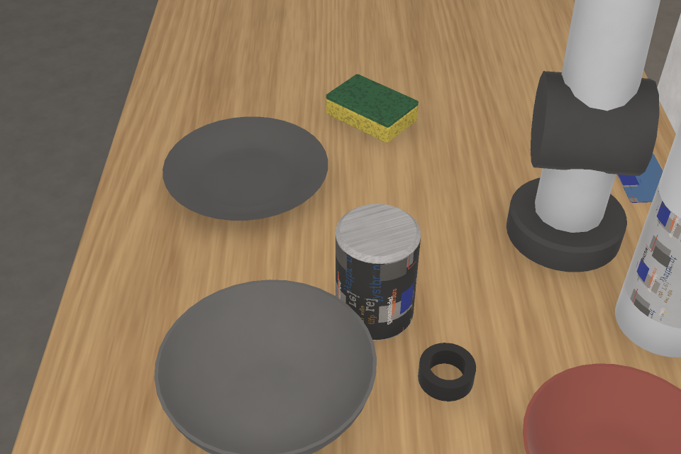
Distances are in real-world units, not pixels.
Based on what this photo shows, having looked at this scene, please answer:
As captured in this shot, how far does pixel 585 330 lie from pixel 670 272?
11.1 centimetres

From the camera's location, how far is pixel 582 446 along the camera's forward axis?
0.67 meters

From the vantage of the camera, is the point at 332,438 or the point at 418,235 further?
the point at 418,235

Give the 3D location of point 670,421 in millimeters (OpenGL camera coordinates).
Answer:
(272, -160, -677)

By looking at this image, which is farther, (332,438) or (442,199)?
(442,199)

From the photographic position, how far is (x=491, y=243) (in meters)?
0.85

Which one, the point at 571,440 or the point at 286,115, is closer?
the point at 571,440

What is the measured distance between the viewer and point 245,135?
970 mm

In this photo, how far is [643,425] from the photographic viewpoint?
0.69 metres

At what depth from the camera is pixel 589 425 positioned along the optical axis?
0.69m

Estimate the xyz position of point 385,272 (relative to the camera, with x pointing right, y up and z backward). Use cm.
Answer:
(3.8, -3.9, -69.3)

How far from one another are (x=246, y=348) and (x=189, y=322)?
6.0cm

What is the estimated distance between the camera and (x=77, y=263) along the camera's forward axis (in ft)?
2.72

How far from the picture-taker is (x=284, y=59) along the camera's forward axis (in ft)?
3.65

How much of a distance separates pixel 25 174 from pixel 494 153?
1552 millimetres

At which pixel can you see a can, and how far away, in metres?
(378, 267), 0.688 metres

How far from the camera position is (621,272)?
0.82m

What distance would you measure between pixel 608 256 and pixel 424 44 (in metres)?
0.46
